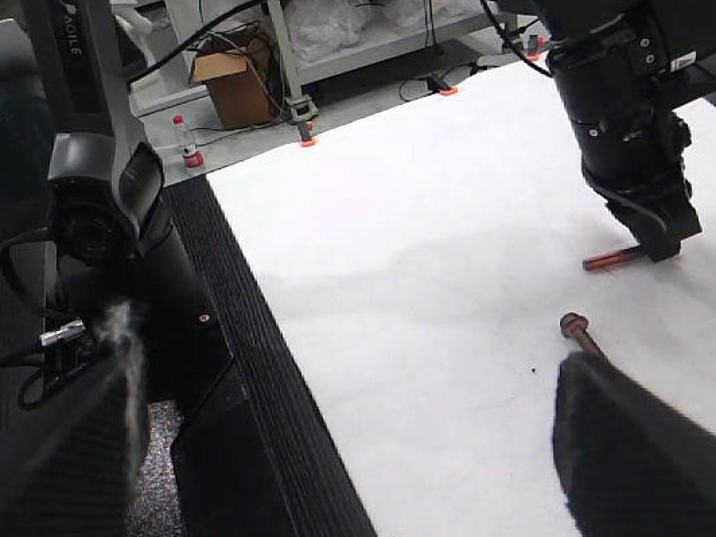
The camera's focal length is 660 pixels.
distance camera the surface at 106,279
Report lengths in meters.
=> 0.506 m.
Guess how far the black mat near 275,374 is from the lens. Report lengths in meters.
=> About 0.517 m.
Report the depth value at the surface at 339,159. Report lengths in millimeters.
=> That's 796 mm.
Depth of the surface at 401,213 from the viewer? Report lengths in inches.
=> 26.7 in or so.
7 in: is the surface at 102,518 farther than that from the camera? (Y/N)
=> N
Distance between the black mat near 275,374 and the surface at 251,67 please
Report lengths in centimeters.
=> The distance is about 228.9 cm.
